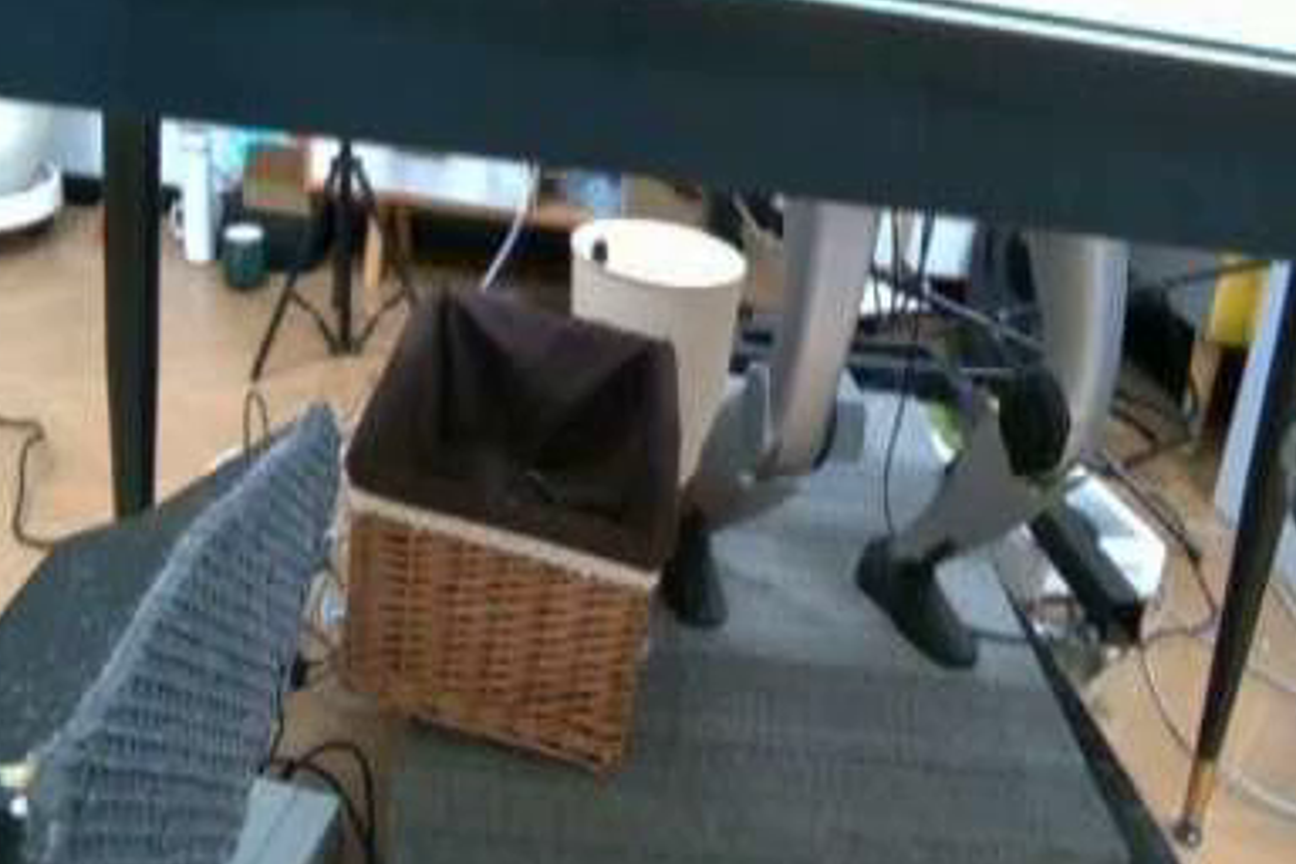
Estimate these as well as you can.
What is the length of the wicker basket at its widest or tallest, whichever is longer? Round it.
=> Roughly 29 centimeters
